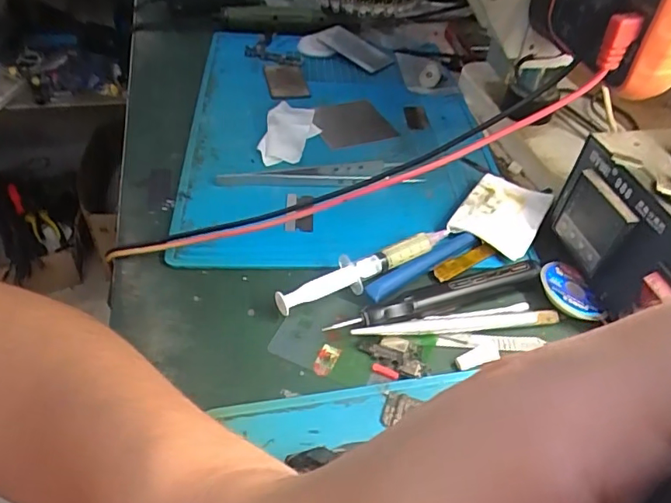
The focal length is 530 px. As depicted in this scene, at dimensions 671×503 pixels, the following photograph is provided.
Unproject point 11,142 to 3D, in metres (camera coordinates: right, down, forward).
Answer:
(-0.884, -0.297, 1.412)

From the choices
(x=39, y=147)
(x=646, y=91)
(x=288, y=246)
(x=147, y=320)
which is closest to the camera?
(x=646, y=91)

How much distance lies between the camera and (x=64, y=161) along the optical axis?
1417 millimetres

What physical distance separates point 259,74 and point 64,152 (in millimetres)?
1113

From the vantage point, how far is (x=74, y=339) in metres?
0.21

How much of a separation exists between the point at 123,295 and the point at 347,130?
0.769 ft

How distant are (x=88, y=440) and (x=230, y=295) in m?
0.17

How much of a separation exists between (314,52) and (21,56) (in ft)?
2.20

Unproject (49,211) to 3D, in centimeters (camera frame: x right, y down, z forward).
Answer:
(-66.1, -9.2, 119.8)

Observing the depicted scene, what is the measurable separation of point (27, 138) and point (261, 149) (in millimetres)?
1262

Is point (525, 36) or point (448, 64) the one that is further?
point (448, 64)

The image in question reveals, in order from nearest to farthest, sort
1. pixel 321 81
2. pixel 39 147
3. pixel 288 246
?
pixel 288 246, pixel 321 81, pixel 39 147

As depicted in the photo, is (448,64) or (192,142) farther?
(448,64)

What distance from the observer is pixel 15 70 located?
864 mm

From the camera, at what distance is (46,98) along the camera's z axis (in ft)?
2.86

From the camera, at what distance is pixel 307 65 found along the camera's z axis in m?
0.53

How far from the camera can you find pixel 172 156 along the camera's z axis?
418 mm

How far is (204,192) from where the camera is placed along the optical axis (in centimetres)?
38.1

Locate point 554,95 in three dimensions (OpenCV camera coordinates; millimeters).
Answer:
(178, -127, 433)

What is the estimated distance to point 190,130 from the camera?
0.44 meters

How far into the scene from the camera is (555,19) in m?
0.28

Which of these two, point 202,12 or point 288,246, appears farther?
point 202,12

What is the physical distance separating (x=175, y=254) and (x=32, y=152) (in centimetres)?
134.2
